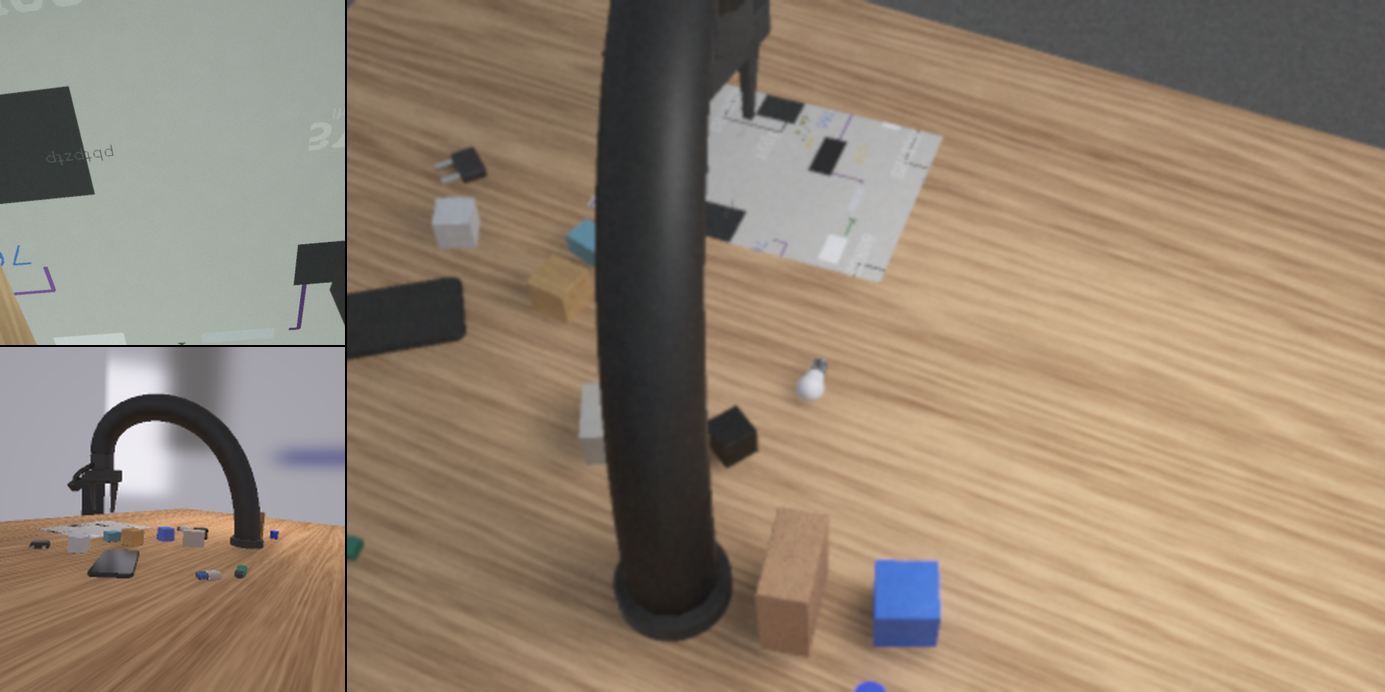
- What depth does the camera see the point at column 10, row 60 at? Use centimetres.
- About 13.6 cm
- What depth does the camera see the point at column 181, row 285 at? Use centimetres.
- About 20.4 cm
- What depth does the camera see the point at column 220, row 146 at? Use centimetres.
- About 16.0 cm
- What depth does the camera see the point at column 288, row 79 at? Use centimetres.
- About 14.7 cm
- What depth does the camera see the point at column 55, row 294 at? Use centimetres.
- About 20.4 cm
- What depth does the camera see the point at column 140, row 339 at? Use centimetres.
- About 22.8 cm
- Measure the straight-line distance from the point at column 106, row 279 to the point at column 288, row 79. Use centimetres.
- About 10.7 cm
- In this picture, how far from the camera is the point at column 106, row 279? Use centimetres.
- About 19.9 cm
